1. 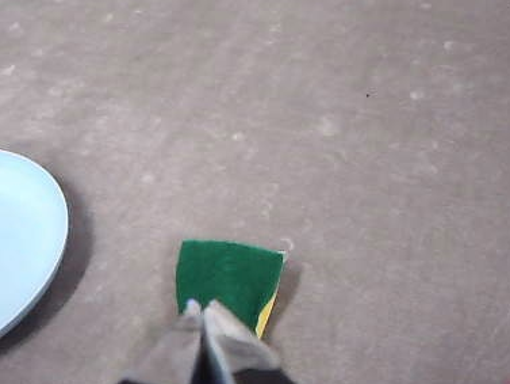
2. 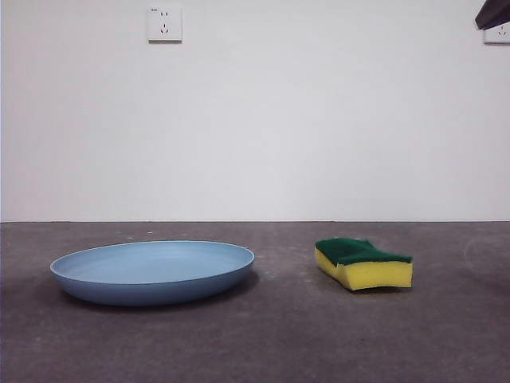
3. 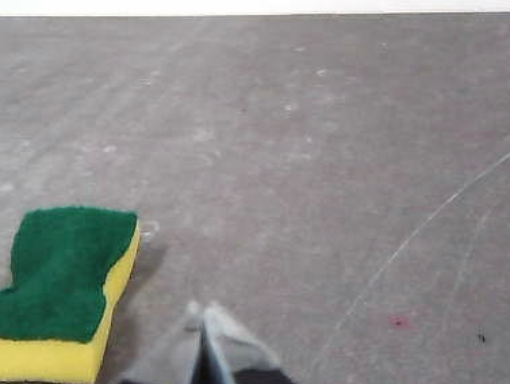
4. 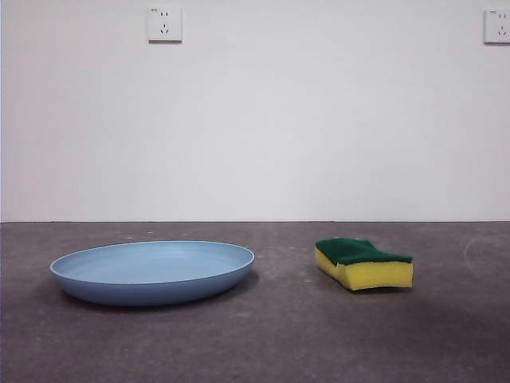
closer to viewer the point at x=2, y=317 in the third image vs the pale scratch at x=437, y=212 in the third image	The point at x=2, y=317 in the third image.
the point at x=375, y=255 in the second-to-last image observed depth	35.1 centimeters.
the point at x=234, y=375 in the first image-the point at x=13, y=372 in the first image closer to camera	The point at x=234, y=375 in the first image.
